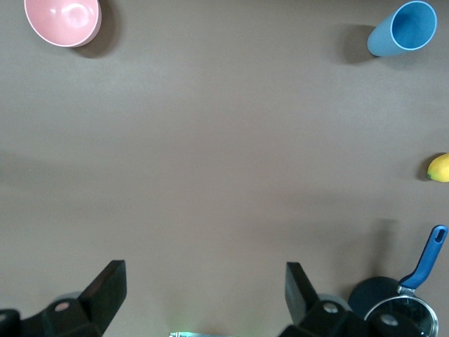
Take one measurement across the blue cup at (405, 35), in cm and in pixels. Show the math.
Actual size: about 7.8 cm
Edges: (389, 15), (416, 49)
Size in the image = sqrt((416 - 389)^2 + (49 - 15)^2) = 43 px
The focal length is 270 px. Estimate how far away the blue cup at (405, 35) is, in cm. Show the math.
Distance = focal length * actual size / size in the image = 270 * 7.8 / 43 = 49.0 cm
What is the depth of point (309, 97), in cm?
58.0
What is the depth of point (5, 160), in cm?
60.7
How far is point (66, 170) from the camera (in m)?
0.61
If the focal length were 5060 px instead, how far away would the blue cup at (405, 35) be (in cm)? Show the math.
Distance = focal length * actual size / size in the image = 5060 * 7.8 / 43 = 917.9 cm
